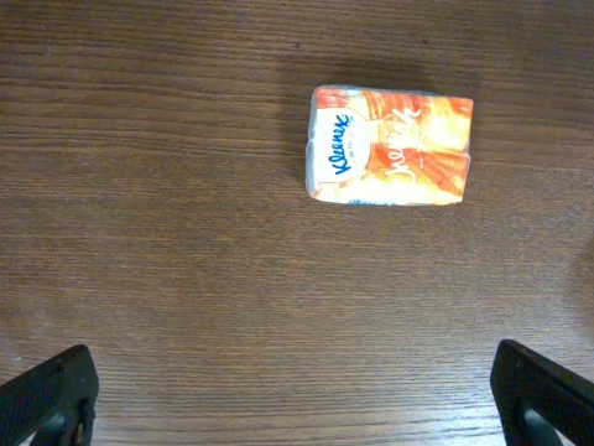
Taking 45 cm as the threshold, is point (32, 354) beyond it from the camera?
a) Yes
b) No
b

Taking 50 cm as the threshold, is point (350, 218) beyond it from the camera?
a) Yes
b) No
b

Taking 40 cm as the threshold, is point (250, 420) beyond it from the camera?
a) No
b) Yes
a

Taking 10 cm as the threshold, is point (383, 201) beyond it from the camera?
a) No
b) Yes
b

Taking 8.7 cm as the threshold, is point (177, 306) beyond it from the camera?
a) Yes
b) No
a

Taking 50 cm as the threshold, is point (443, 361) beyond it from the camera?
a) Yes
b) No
b

